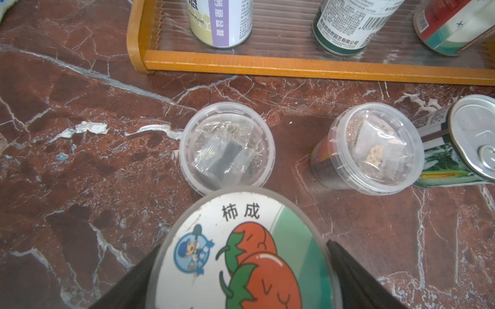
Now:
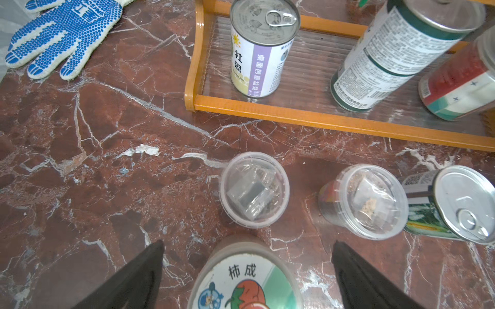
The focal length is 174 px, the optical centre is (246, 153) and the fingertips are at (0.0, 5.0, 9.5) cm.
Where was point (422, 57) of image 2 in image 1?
out of view
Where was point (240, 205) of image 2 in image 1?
[212, 176]
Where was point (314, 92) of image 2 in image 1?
[295, 38]
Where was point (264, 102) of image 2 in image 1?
[235, 53]
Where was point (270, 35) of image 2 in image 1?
out of view
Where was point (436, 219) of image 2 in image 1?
[455, 161]
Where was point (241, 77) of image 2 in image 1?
[200, 18]
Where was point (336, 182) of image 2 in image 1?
[331, 131]
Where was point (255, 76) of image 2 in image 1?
[216, 12]
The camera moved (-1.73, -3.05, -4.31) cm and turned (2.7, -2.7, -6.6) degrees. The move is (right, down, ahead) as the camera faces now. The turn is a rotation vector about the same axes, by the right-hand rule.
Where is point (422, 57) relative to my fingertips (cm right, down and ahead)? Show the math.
In image 1: out of view, so can't triangulate
Depth by eye ≈ 16.5 cm
Right of the camera ≈ 16.8 cm
Down from the camera ≈ -8.6 cm
From the fingertips = (right, down, depth) − fingertips = (16.8, -8.6, 16.5) − (0.0, 5.0, 9.5) = (16.8, -13.6, 7.0) cm
If I closed now, would that point be between the fingertips? no
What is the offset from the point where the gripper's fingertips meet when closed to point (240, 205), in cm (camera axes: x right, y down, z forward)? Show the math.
In image 1: (212, 176)
Lens distortion: small
With the camera's turn undone = (212, 176) rotated by (-2.7, 2.7, 6.6) degrees = (217, 181)
Shift in y = 181 − 205 = -24 px
Pixels from centre = 181 − 153 = 28 px
Depth = (focal length × move down − pixels from centre × move ahead) / shift = (174 × (-3.05) − 28 × (-4.31)) / (-24) = (-530.7 − (-120.68)) / (-24) = -410.02 / (-24) = 17.1 cm
Right of the camera ≈ -0.6 cm
Down from the camera ≈ 4.8 cm
From the fingertips = (right, down, depth) − fingertips = (-0.6, 4.8, 17.1) − (0.0, 5.0, 9.5) = (-0.6, -0.2, 7.6) cm
If I closed now, would that point be between the fingertips? no
